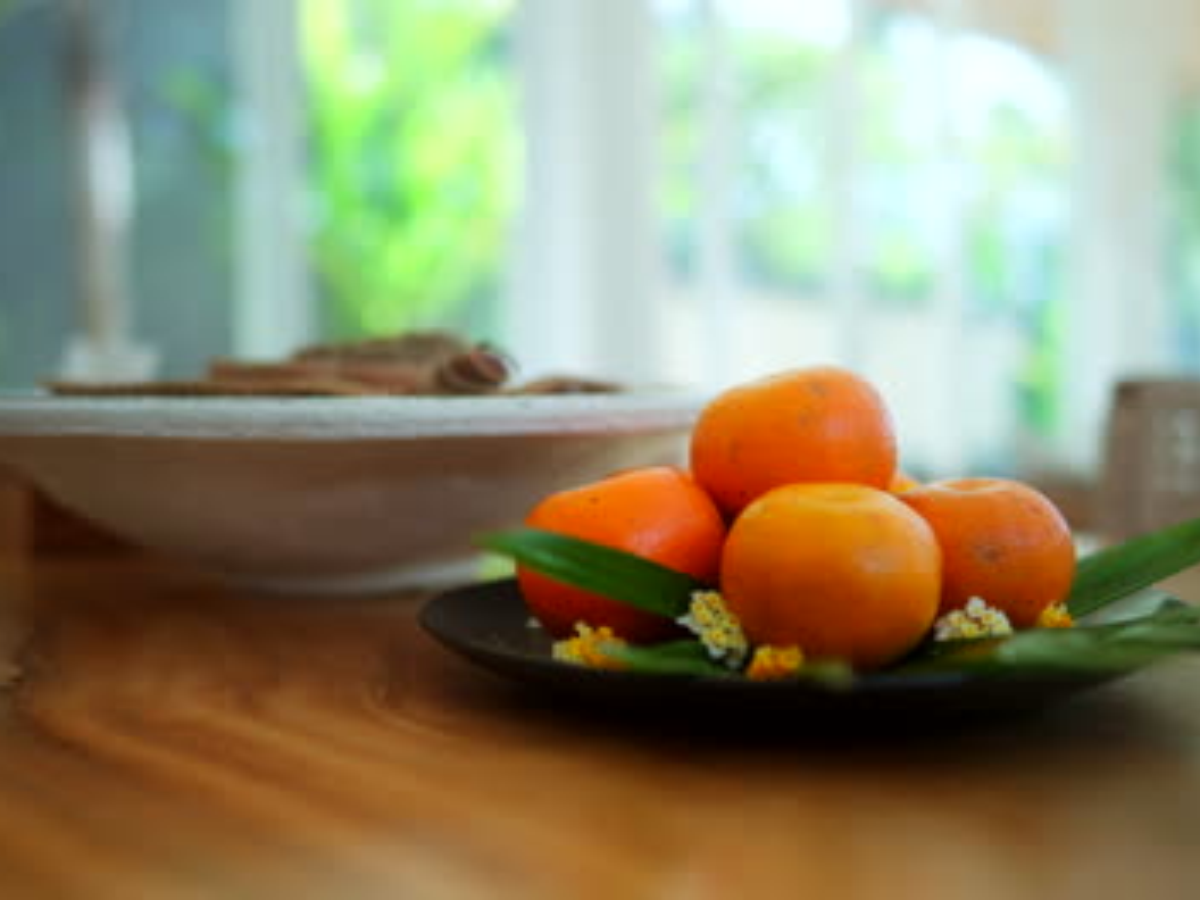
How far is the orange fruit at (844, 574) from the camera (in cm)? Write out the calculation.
Endpoints: (719, 574), (941, 574)
Actual size ≈ 7.4 cm
Size in the image = 941 - 719 = 222 px
Focal length ≈ 1280 px
Distance = focal length * actual size / size in the image = 1280 * 7.4 / 222 = 42.7 cm
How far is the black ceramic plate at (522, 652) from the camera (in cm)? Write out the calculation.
Endpoints: (431, 598), (1050, 697)
Actual size ≈ 19.9 cm
Size in the image = sqrt((1050 - 431)^2 + (697 - 598)^2) = 627 px
Distance = focal length * actual size / size in the image = 1280 * 19.9 / 627 = 40.6 cm
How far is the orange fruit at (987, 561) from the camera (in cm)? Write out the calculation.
Endpoints: (897, 494), (1067, 596)
Actual size ≈ 7.5 cm
Size in the image = sqrt((1067 - 897)^2 + (596 - 494)^2) = 198 px
Distance = focal length * actual size / size in the image = 1280 * 7.5 / 198 = 48.5 cm
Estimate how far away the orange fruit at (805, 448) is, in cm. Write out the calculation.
Endpoints: (689, 458), (892, 421)
Actual size ≈ 8.5 cm
Size in the image = sqrt((892 - 689)^2 + (458 - 421)^2) = 206 px
Distance = focal length * actual size / size in the image = 1280 * 8.5 / 206 = 52.8 cm
